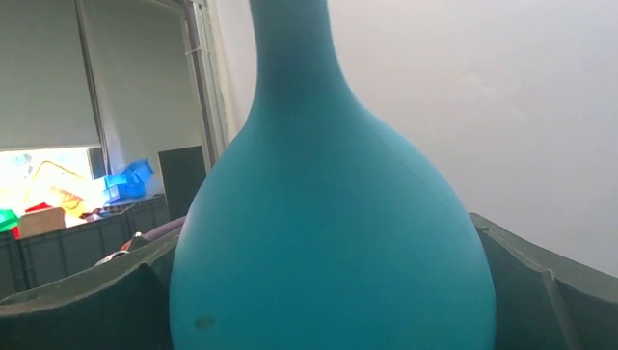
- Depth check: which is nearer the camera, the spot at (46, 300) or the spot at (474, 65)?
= spot at (46, 300)
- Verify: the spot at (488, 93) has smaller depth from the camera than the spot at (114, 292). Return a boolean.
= False
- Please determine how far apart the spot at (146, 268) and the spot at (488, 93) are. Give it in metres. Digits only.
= 0.508
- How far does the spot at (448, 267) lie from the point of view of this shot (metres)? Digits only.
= 0.087
